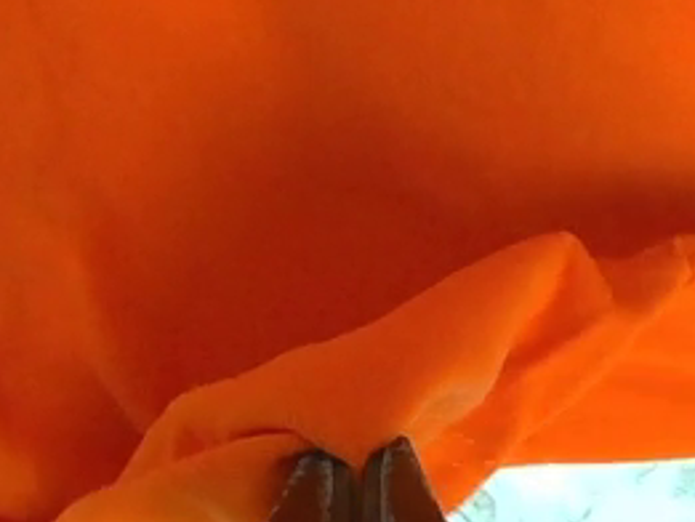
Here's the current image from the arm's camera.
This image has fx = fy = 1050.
In this photo, of the spot at pixel (320, 368) and the spot at pixel (81, 1), the one closer to the camera is the spot at pixel (320, 368).
Looking through the camera, the spot at pixel (1, 470) is about 11 inches away.
The spot at pixel (99, 225) is at a depth of 10 inches.
The spot at pixel (464, 107) sits 10 inches from the camera.
The camera sees the spot at pixel (75, 243) at a depth of 10 inches.
